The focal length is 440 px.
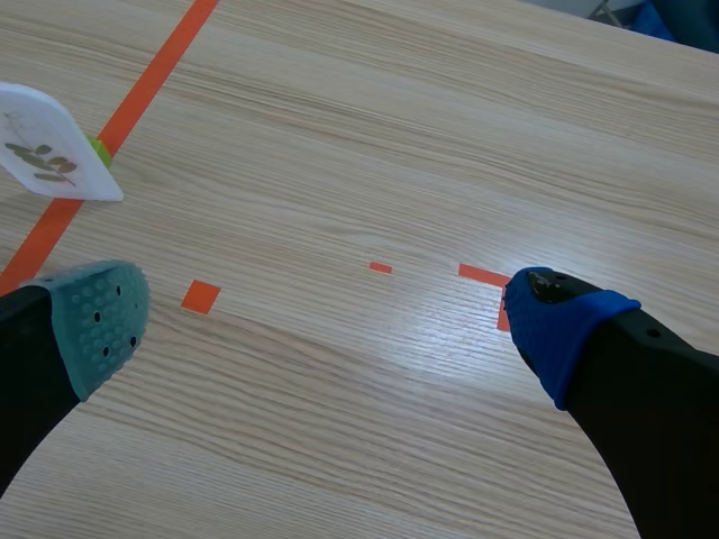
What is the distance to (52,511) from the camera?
0.762 feet

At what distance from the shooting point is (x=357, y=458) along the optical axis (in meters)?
0.26

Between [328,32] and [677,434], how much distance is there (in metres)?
0.42

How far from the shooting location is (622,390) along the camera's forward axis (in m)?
0.08

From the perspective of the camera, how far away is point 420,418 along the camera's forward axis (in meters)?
0.27

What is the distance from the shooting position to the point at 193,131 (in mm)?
339

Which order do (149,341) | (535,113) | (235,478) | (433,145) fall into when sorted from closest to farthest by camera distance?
(235,478), (149,341), (433,145), (535,113)

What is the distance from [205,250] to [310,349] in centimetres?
10.0

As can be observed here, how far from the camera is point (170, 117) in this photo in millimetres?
342

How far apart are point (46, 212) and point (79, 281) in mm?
275

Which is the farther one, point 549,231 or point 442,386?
point 549,231

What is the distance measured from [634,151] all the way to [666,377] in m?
0.38

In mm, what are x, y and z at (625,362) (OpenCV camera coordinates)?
(45, 17, 76)

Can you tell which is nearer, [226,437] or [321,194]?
[226,437]

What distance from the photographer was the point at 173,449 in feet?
0.82

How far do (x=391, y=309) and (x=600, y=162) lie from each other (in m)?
0.23

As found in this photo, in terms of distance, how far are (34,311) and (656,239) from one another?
1.293 ft

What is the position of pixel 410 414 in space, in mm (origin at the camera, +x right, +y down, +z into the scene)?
(27, 92, 272)

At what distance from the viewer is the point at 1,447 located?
0.07 metres

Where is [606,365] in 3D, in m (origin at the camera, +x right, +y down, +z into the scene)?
(0.045, 0.018, 0.081)

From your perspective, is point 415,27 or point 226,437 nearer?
point 226,437

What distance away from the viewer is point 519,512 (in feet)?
0.84

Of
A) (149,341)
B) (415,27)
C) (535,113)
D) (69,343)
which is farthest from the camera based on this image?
(415,27)
